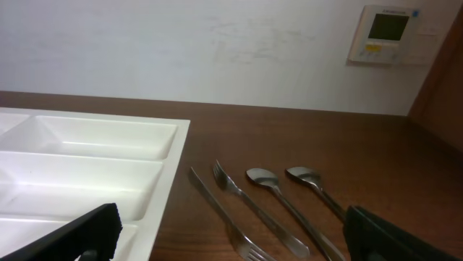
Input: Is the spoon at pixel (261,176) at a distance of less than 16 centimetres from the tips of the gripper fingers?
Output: no
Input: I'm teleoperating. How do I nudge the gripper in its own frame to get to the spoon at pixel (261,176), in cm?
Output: It's 5.0 centimetres right, 15.6 centimetres down and 24.3 centimetres forward.
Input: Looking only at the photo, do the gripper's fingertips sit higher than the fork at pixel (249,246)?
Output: Yes.
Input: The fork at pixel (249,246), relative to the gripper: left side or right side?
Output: Hmm, right.
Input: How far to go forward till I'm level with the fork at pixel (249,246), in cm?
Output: The fork at pixel (249,246): 11.9 centimetres.
